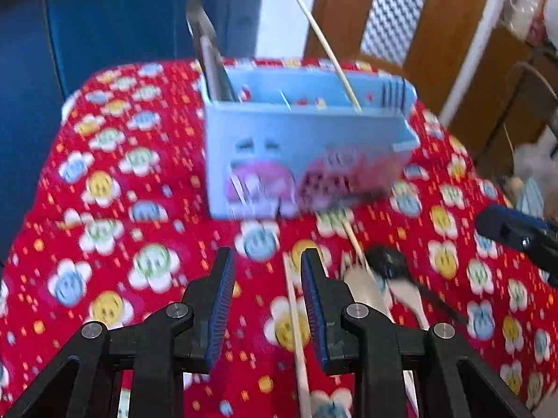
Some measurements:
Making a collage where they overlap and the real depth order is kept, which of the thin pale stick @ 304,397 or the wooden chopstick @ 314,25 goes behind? The wooden chopstick
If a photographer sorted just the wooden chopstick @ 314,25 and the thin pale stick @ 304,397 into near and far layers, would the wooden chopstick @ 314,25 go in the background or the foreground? The background
